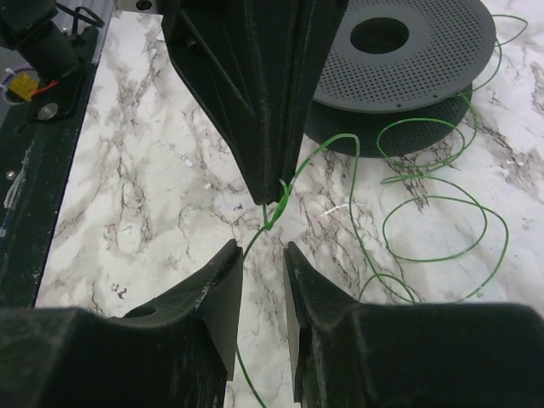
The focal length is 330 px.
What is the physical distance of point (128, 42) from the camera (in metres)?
0.513

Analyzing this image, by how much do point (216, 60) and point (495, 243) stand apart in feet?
0.874

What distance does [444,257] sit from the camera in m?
0.274

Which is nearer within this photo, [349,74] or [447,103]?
[349,74]

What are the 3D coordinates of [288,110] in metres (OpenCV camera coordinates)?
(0.005, -0.035, 0.121)

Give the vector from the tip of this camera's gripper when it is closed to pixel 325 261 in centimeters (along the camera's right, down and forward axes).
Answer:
(5.1, 2.8, 14.2)

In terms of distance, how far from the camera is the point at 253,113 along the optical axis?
0.404 ft

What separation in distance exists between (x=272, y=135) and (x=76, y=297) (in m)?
0.298

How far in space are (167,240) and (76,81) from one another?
0.314 metres

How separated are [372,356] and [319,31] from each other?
108 mm

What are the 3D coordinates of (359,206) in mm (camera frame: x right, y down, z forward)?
(79, 0, 310)

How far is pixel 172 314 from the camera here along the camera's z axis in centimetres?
7.3

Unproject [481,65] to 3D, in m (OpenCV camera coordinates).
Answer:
(0.174, -0.118, 0.277)

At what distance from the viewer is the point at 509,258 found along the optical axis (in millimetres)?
264

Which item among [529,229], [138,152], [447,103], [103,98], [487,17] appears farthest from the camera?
[103,98]

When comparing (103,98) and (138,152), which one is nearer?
(138,152)

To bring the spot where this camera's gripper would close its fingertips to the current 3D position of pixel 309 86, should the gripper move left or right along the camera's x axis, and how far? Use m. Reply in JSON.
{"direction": "right", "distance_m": 0.018}

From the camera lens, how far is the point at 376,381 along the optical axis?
0.097 feet

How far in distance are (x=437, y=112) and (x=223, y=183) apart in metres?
0.233

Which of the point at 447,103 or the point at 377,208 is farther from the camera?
the point at 447,103

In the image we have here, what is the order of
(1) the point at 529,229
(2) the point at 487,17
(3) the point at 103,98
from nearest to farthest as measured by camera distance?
1. (1) the point at 529,229
2. (2) the point at 487,17
3. (3) the point at 103,98

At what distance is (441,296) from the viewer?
0.855ft

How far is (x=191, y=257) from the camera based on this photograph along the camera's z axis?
0.317 meters

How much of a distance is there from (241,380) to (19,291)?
24.9cm

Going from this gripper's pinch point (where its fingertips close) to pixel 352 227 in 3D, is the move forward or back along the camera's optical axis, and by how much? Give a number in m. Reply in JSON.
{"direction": "forward", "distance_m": 0.152}

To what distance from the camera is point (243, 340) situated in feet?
0.893

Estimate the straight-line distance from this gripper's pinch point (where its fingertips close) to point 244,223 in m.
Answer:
0.176
